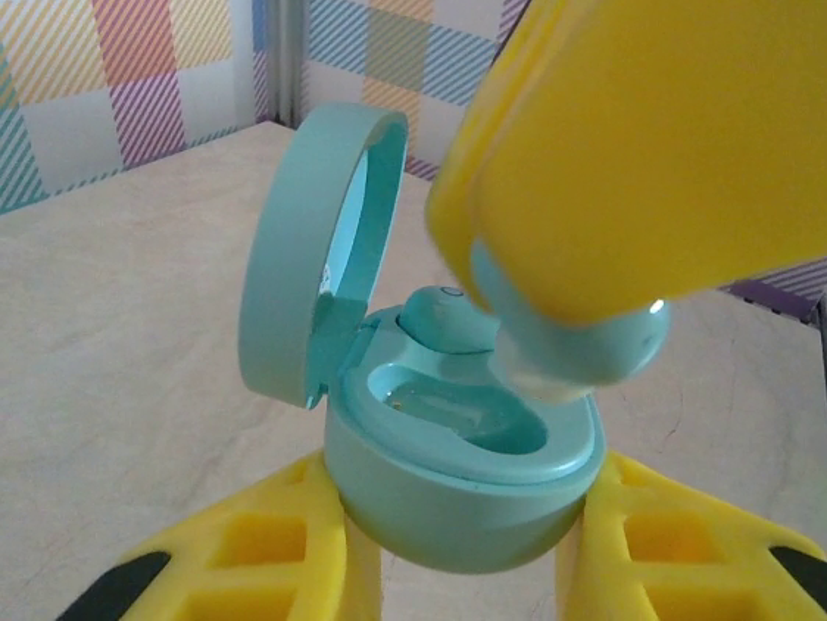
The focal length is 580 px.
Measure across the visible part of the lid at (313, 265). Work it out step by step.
Real size ≈ 3.9 cm
Edges: (278, 398), (356, 105)
Size in the image = √((356 - 278)² + (398 - 105)²) = 303 px
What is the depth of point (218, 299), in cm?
46.5
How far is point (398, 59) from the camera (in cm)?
74.0
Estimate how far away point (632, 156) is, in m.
0.04
